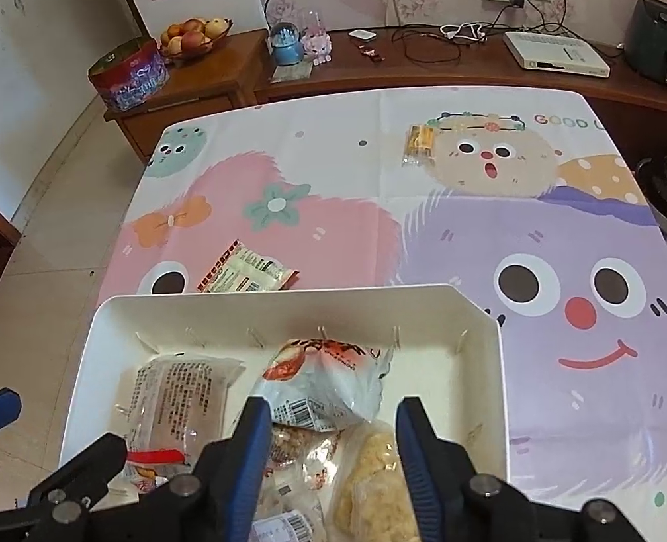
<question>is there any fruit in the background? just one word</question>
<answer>yes</answer>
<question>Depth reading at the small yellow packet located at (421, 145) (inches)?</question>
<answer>Looks like 18 in.</answer>
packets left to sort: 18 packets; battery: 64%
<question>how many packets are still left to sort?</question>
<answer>there are 18 packets left to sort.</answer>
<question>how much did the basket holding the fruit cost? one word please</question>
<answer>unknown</answer>
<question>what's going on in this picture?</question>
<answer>a gripper is reaching over a white bin of packaged food on a table covered with a colorful cartoon cloth, with a wooden cabinet behind it.</answer>
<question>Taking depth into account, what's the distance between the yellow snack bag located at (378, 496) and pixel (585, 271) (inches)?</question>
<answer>Estimated: 11 in.</answer>
